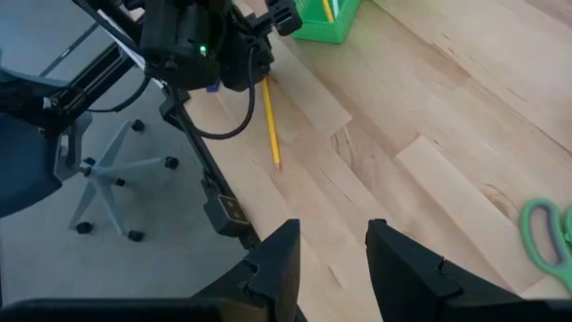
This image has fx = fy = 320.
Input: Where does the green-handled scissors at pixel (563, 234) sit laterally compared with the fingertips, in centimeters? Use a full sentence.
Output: The left/right displacement of the green-handled scissors at pixel (563, 234) relative to the tool tip is 23.6 centimetres right.
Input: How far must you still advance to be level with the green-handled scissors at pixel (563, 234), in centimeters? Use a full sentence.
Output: The approach depth from the fingertips to the green-handled scissors at pixel (563, 234) is about 16.8 centimetres.
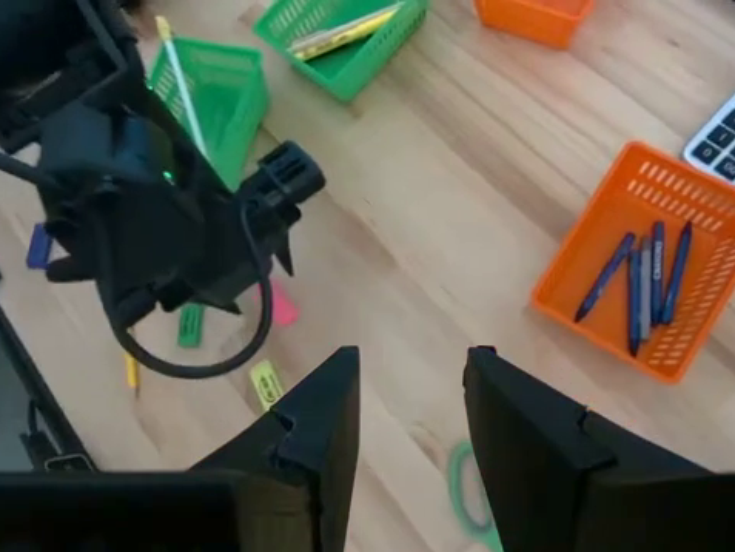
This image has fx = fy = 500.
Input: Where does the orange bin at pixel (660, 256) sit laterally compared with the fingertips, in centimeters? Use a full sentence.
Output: The left/right displacement of the orange bin at pixel (660, 256) relative to the tool tip is 22.3 centimetres right.
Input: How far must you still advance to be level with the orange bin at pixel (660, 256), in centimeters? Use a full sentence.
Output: The approach depth from the fingertips to the orange bin at pixel (660, 256) is about 28.9 centimetres.
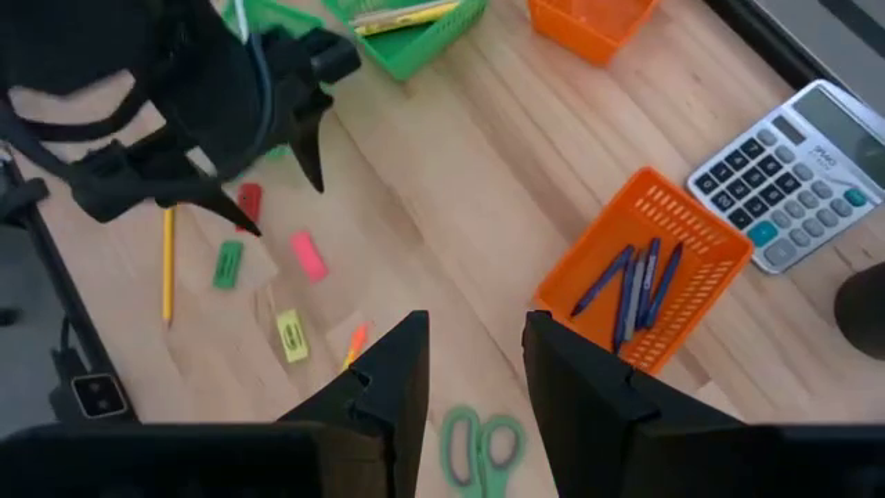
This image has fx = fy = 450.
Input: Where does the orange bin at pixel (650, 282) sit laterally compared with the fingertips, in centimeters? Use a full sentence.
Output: The left/right displacement of the orange bin at pixel (650, 282) relative to the tool tip is 18.3 centimetres right.
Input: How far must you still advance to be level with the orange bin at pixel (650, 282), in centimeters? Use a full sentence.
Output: The approach depth from the fingertips to the orange bin at pixel (650, 282) is about 27.9 centimetres.
